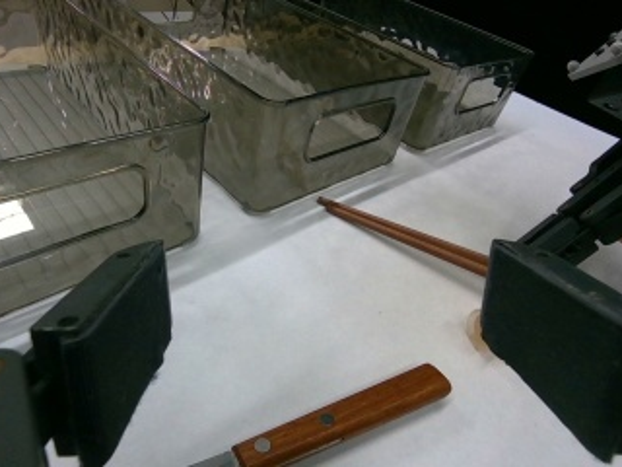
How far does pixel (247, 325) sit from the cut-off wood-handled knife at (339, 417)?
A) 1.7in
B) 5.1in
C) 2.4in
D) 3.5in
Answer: C
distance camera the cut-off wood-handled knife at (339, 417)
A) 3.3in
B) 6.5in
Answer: B
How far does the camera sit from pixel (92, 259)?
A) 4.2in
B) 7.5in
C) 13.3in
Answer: B
